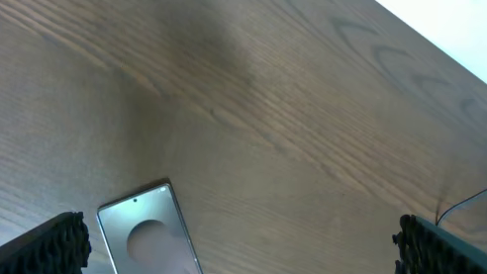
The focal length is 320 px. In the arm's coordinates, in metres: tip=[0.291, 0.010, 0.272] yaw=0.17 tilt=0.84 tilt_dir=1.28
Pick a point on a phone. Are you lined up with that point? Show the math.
Phone: pixel (141, 221)
Going straight down, the gripper lands at: (129, 215)
Error right in the picture ~ 0.012 m
Error up in the picture ~ -0.005 m
Picture right, in the arm's axes = (cos(yaw), sin(yaw)) = (cos(0.17), sin(0.17)) = (0.986, 0.169)
Picture up, in the arm's axes = (-sin(yaw), cos(yaw)) = (-0.169, 0.986)
Move = error right * picture right + error up * picture up = 0.012 * (0.986, 0.169) + (-0.005) * (-0.169, 0.986) = (0.013, -0.003) m
Target = tip + move = (0.291, 0.010) + (0.013, -0.003) = (0.304, 0.007) m
Distance to move = sqrt(0.013**2 + (-0.003)**2) = 0.013 m
Lined up (within 0.02 m)? 0.013 < 0.02, so yes
